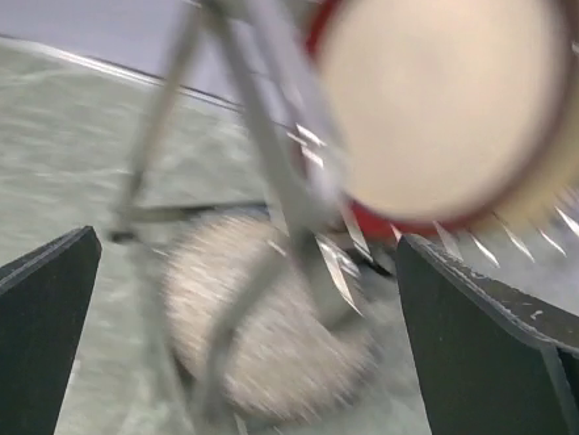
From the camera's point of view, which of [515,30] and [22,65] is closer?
[515,30]

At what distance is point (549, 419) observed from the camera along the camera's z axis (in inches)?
2.82

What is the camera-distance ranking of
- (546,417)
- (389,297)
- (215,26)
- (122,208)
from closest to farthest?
(546,417) < (215,26) < (122,208) < (389,297)

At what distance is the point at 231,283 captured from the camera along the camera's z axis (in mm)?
605

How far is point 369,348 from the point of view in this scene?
0.62 metres

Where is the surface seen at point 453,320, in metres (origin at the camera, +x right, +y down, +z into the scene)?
(0.033, 0.021, 0.107)

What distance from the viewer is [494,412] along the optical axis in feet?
0.29

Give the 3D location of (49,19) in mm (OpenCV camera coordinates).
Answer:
(-336, -277, 684)

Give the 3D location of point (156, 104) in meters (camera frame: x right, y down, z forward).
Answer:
(-0.111, -0.094, 0.419)

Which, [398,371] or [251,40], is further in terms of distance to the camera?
[398,371]

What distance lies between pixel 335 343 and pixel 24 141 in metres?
0.46

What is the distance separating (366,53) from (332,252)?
0.15m

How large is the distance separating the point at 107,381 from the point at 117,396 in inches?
0.72

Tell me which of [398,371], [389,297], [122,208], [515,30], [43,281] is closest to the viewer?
[43,281]

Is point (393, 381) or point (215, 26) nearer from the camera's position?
point (215, 26)

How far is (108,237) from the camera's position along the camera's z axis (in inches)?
24.03

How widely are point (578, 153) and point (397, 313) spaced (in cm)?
52.7

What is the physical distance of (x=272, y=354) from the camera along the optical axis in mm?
575

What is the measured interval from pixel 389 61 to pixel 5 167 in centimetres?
49.0

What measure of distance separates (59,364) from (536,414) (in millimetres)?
101

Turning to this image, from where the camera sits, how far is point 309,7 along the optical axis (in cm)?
36.1

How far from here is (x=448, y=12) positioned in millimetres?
296

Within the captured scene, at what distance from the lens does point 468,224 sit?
10.60 inches
